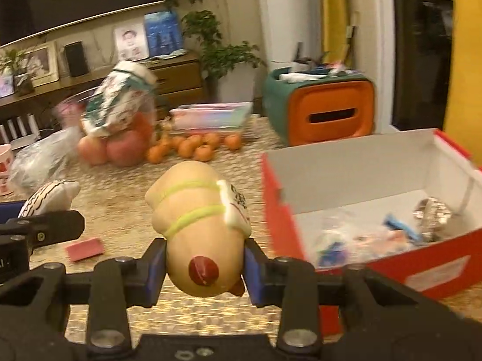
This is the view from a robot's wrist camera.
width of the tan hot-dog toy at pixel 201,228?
3.6 centimetres
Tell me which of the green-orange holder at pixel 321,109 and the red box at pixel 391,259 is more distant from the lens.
the green-orange holder
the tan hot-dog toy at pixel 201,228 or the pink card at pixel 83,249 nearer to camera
the tan hot-dog toy
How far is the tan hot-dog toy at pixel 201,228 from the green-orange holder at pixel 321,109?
47.6 centimetres
